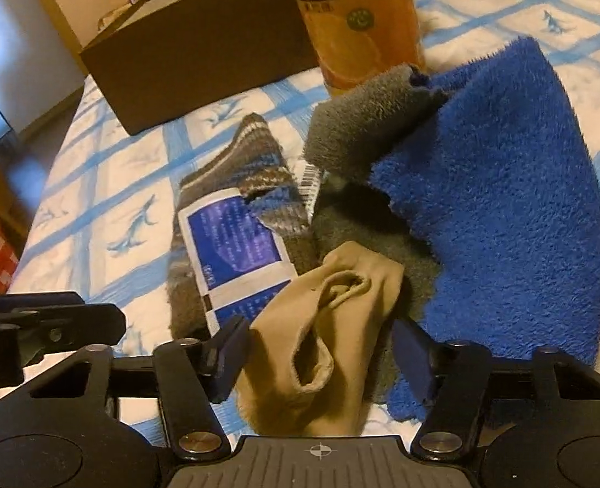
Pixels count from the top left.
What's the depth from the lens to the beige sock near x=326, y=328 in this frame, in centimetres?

Roughly 15.7 cm from the viewpoint.

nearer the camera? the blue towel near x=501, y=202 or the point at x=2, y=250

The closer one is the blue towel near x=501, y=202.

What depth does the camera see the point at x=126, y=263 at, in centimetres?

Estimated at 28.3 cm.

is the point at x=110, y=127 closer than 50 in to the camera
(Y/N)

Y

